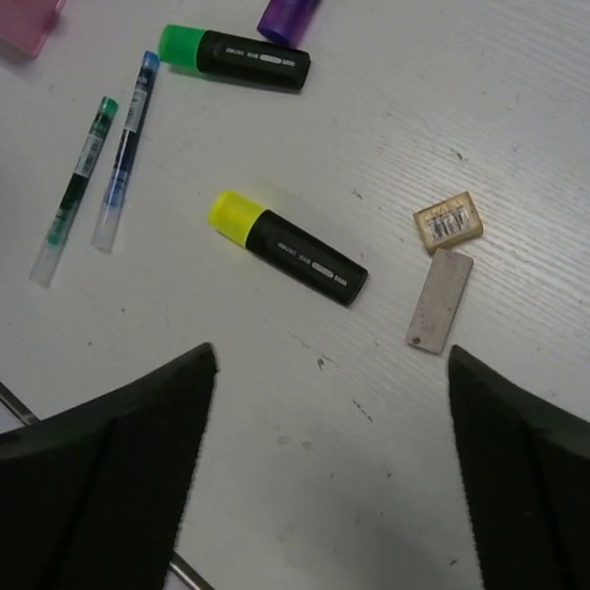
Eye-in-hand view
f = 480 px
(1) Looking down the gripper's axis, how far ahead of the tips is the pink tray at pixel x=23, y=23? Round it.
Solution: around 30 cm
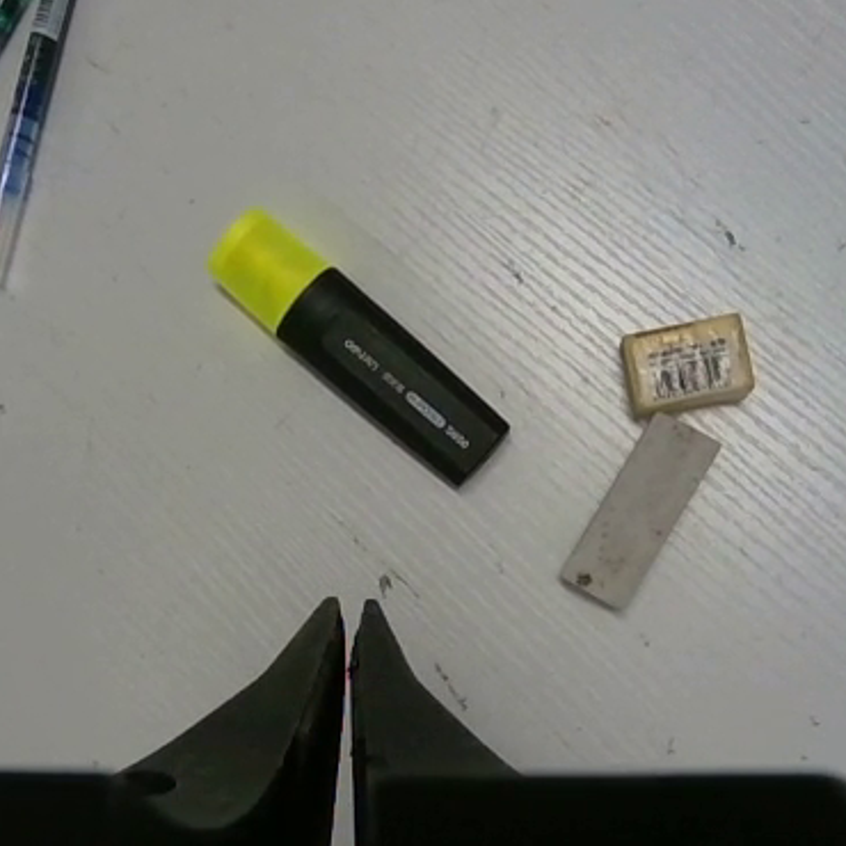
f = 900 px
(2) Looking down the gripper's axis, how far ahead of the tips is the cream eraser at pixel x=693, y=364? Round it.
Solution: around 11 cm
